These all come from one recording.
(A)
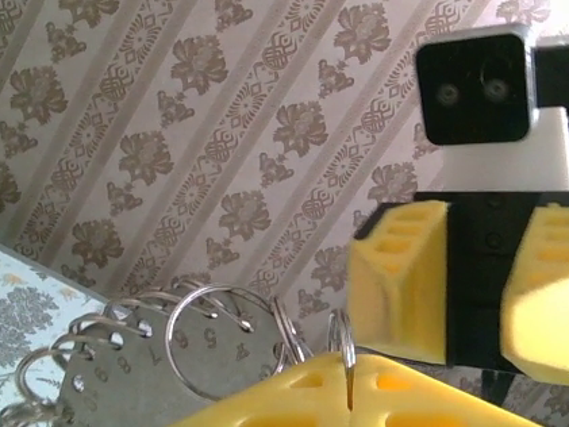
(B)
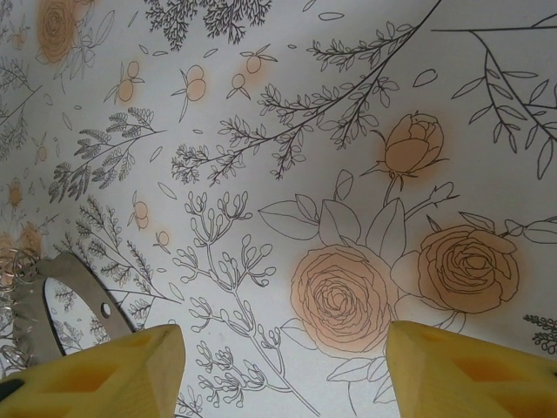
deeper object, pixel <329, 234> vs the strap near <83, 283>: strap near <83, 283>
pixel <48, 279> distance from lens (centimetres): 22.1
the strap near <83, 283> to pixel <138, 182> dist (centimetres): 7.9
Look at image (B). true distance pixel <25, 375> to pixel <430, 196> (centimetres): 10.8
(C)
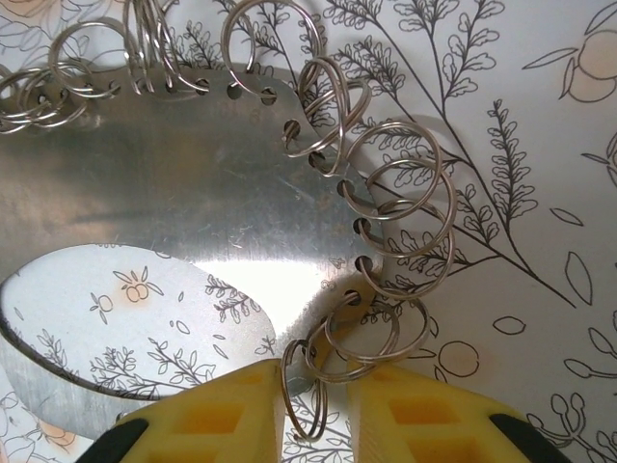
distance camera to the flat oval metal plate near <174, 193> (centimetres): 10.8
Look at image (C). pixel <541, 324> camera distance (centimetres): 8.1
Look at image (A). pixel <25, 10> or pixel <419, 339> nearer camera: pixel <419, 339>
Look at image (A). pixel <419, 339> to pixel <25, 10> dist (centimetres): 62.5
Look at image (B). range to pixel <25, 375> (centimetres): 6.6
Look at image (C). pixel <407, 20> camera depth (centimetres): 8.3
